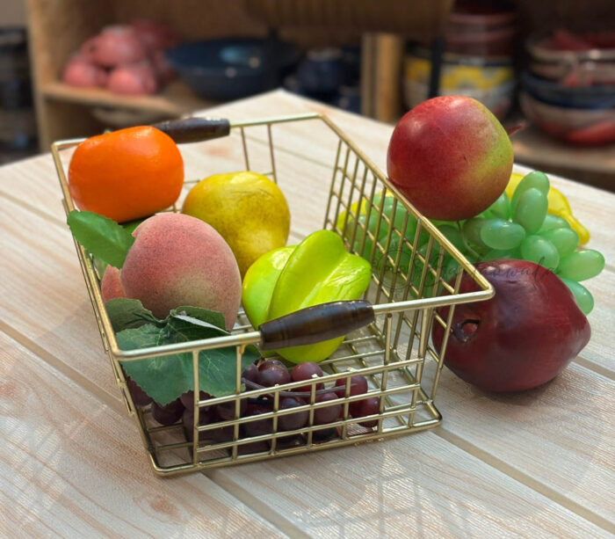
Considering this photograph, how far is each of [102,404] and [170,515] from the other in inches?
4.7

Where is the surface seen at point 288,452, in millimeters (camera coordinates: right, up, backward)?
(-12, -113, -459)

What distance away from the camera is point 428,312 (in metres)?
0.45

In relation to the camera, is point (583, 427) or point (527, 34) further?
point (527, 34)

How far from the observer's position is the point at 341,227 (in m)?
0.70

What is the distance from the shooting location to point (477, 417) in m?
0.50

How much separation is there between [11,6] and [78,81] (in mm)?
719

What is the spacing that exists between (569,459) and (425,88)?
131 cm

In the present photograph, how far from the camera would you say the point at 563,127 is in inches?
61.1

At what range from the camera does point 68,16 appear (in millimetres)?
2104

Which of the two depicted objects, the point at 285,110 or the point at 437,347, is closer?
the point at 437,347

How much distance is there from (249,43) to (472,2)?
614 millimetres

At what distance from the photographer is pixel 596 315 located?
0.62 m

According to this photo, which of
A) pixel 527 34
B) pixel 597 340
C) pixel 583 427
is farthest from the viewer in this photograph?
pixel 527 34

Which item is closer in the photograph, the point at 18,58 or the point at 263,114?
the point at 263,114

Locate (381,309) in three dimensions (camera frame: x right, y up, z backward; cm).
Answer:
(4, -2, -41)

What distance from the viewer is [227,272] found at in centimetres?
50

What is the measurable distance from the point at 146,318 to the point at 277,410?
99 millimetres

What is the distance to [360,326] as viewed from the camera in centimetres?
41

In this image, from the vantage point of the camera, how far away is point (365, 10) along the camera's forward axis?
56.2 inches

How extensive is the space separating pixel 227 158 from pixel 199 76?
3.22 feet

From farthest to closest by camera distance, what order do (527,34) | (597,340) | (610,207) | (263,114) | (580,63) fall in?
(527,34)
(580,63)
(263,114)
(610,207)
(597,340)

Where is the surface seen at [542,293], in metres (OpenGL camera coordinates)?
(0.16, -0.02, -0.49)
